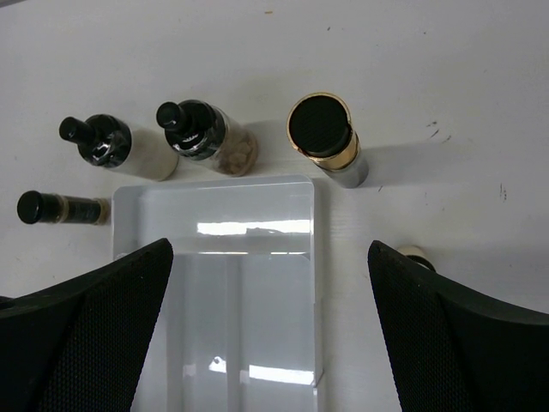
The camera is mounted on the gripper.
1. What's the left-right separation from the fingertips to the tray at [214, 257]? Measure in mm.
I'd say 80 millimeters to the left.
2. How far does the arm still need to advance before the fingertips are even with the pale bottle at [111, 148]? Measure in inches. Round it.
About 8 inches.
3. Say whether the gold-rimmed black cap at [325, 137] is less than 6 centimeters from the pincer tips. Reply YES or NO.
NO
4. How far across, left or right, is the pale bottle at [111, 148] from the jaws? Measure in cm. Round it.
18 centimeters to the left.
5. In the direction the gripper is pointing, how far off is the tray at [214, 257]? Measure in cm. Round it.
Still 14 centimeters.
